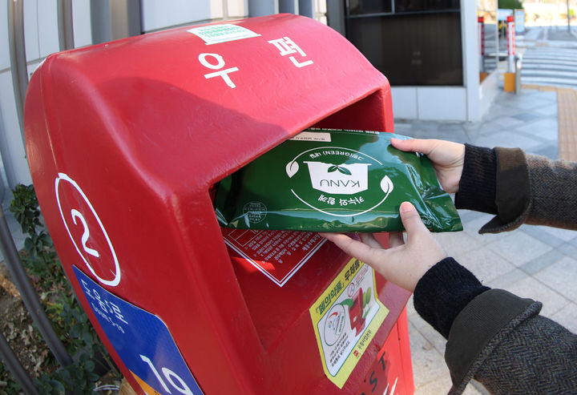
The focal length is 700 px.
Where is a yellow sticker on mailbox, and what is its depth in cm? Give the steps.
Location: (346, 319)
Edge pixels: (333, 381), (359, 261)
Span in the image = √((359 - 333)² + (381 - 261)²) = 123 px
Actual span ≈ 17.0 cm
Depth = focal length · actual span / span in the image = 700 · 17.0 / 123 = 96.7 cm
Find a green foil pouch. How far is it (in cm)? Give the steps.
Location: (335, 187)
Edge pixels: (217, 189), (438, 184)
Span in the image = √((438 - 217)² + (189 - 184)²) = 221 px
Actual span ≈ 28.7 cm
Depth = focal length · actual span / span in the image = 700 · 28.7 / 221 = 90.9 cm
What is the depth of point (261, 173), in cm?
91.8
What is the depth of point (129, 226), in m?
0.721
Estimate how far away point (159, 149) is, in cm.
69.6
